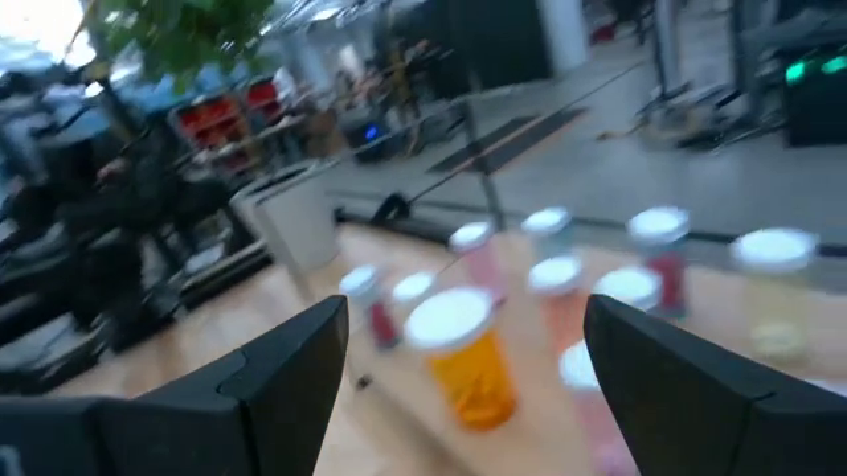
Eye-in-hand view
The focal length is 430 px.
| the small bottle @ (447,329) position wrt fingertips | left: 0.002 metres, down: 0.056 metres and forward: 0.082 metres |
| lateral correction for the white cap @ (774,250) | right |
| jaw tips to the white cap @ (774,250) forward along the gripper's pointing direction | 0.072 metres |
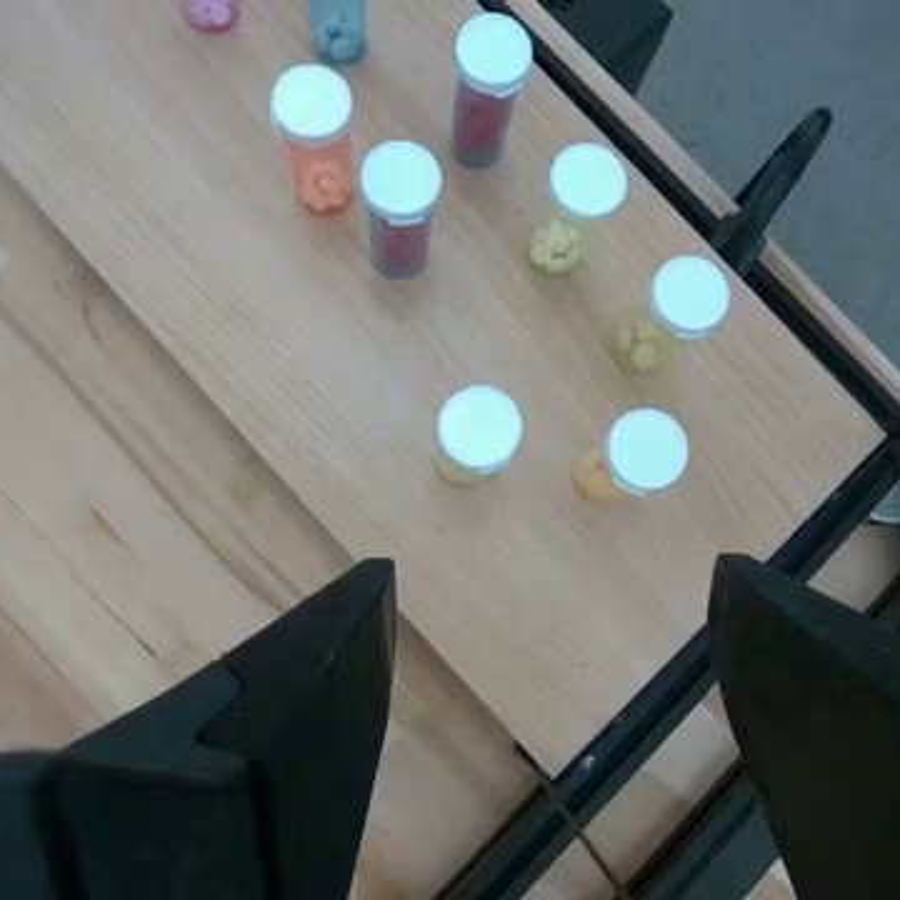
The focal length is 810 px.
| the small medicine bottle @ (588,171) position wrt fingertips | right: 0.025 metres, up: 0.050 metres and forward: 0.195 metres |
